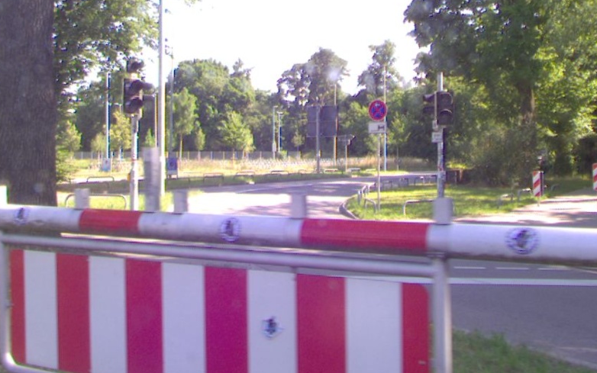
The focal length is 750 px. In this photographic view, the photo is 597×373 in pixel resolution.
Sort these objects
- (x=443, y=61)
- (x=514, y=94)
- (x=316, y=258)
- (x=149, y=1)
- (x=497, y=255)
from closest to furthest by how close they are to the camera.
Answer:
(x=316, y=258)
(x=497, y=255)
(x=149, y=1)
(x=443, y=61)
(x=514, y=94)

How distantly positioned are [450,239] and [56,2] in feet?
30.9

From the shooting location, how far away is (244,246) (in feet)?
43.1

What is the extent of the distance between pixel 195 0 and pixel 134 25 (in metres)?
2.91

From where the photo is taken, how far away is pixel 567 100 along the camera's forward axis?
44.9 metres

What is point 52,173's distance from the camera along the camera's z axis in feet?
34.4

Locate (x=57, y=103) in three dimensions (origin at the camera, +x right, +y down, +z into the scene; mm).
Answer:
(-3488, -1161, 10678)

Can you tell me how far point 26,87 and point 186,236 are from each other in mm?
5129

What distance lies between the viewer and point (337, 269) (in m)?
10.6

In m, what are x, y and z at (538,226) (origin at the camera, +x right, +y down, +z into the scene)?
(5.77, 0.90, 18.39)

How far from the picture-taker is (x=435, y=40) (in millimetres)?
39840

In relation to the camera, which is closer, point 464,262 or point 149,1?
point 464,262

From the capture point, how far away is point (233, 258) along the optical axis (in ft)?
37.3

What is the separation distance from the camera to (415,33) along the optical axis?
3832 centimetres

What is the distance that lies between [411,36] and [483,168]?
26.2ft

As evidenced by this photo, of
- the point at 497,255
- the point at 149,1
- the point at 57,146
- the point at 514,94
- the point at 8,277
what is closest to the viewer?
the point at 8,277

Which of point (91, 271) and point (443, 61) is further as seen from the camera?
point (443, 61)

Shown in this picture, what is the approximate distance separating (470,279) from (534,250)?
4153mm

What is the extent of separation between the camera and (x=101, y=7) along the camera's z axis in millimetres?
28971

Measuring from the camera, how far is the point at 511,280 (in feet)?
34.0

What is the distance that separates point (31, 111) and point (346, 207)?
15.3 m

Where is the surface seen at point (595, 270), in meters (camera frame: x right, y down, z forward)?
(4.48, 1.21, 11.62)
